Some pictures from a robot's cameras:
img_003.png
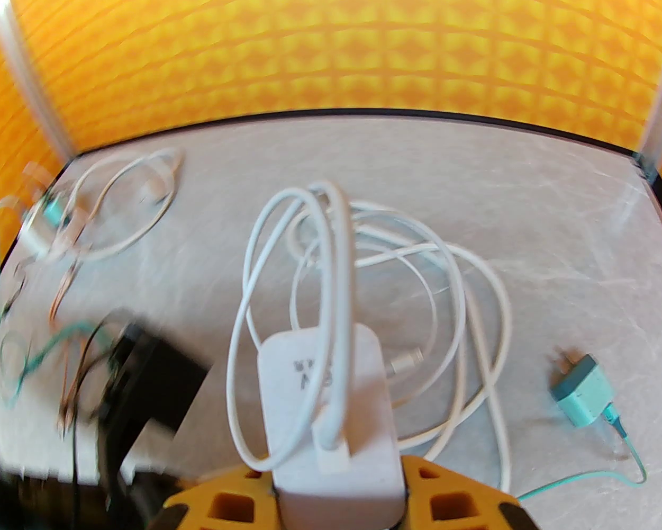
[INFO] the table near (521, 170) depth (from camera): 0.38 metres.
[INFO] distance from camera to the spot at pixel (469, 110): 0.46 metres.
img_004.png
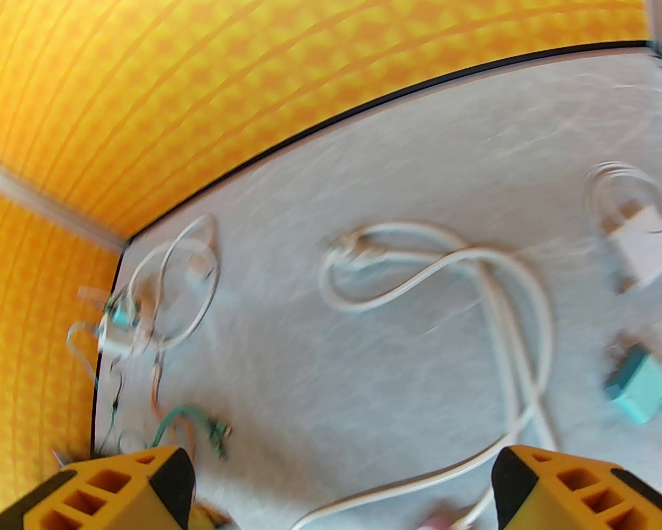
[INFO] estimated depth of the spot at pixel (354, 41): 0.38 metres.
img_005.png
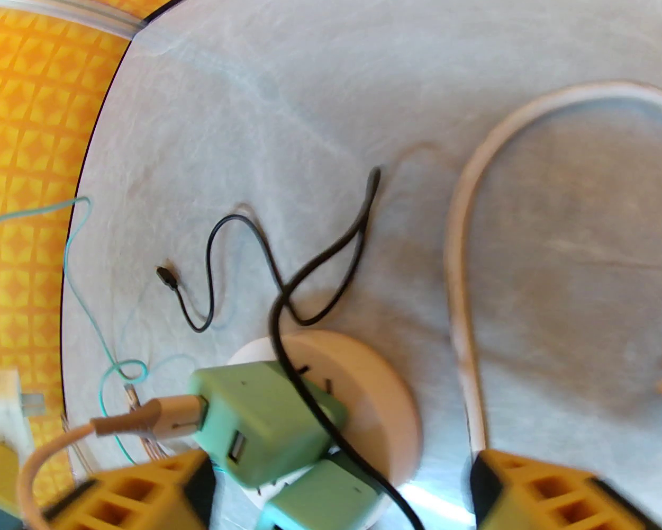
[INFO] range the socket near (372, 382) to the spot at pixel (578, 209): 0.11 metres.
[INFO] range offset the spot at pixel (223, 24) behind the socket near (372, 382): 0.12 metres.
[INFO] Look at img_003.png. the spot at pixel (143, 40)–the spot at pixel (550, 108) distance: 0.65 metres.
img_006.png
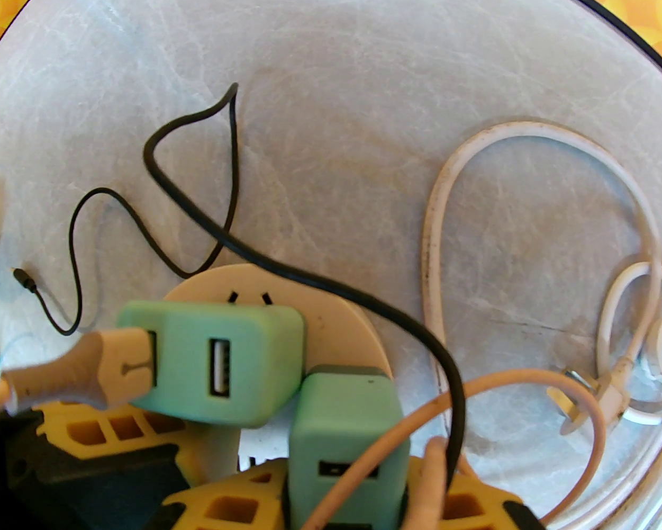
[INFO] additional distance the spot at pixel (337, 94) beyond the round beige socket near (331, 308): 0.04 metres.
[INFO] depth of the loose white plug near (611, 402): 0.10 metres.
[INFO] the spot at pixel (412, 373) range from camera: 0.14 metres.
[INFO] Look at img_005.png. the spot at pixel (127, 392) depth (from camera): 0.29 metres.
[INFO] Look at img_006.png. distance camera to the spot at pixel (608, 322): 0.13 metres.
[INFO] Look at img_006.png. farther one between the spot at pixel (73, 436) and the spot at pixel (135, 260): The spot at pixel (135, 260).
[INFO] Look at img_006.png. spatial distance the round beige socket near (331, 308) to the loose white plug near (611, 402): 0.12 metres.
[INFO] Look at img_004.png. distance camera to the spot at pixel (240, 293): 0.44 metres.
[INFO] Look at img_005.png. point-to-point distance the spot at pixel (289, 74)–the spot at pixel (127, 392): 0.31 metres.
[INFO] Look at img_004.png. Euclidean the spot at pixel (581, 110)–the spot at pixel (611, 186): 0.10 metres.
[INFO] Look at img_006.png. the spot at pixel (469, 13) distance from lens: 0.15 metres.
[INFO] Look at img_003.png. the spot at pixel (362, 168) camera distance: 0.41 metres.
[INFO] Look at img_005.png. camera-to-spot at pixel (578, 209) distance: 0.11 metres.
